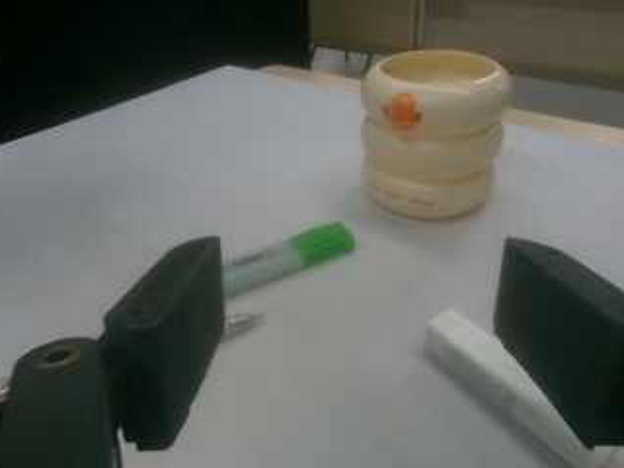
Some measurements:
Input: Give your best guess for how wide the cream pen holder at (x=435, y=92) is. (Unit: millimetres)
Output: 97 mm
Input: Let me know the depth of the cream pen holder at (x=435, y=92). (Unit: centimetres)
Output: 26.1 cm
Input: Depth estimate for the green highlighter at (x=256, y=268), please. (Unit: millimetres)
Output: 266 mm
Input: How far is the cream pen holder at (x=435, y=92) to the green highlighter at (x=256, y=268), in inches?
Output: 6.1 in
